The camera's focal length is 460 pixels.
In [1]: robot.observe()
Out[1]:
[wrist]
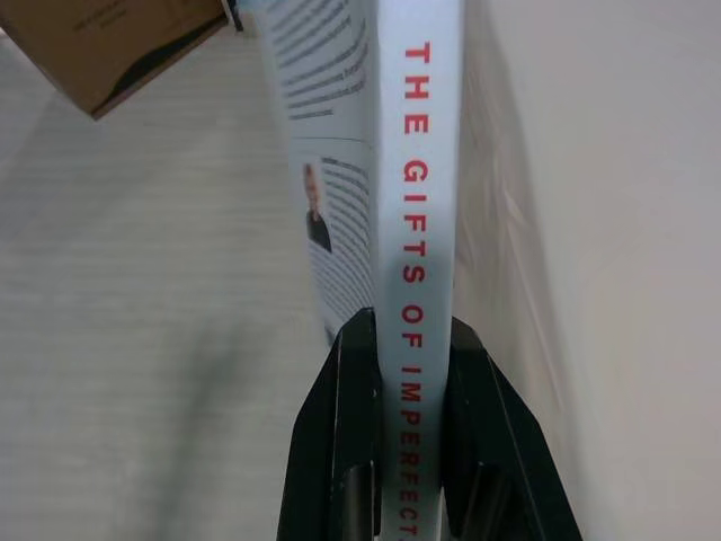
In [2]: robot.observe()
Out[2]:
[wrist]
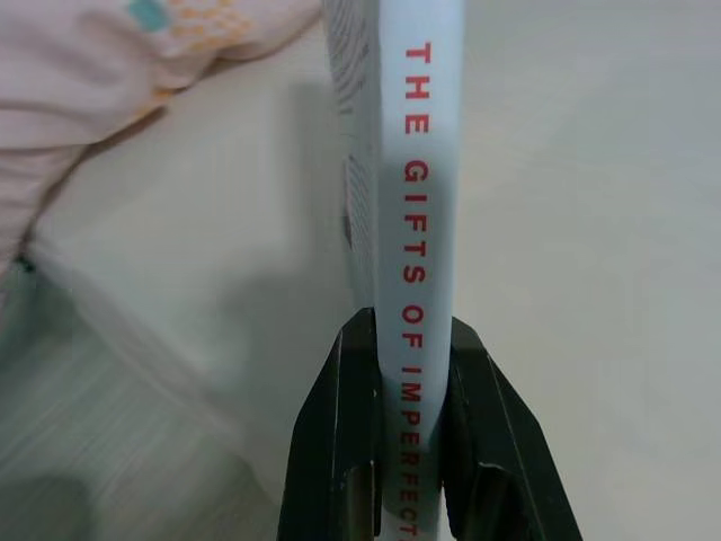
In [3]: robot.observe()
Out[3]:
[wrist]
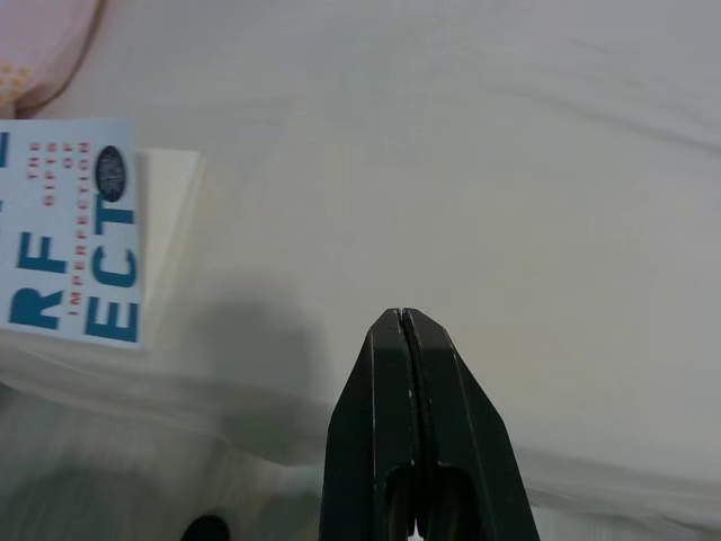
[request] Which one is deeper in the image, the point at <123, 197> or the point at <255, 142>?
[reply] The point at <255, 142>
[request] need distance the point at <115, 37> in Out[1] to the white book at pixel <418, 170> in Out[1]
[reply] 114.1 centimeters
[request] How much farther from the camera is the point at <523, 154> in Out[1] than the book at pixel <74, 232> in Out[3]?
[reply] 11.8 centimeters
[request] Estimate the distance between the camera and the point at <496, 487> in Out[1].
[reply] 6.4 centimeters
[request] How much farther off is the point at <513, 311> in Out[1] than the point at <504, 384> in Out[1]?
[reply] 31.9 centimeters
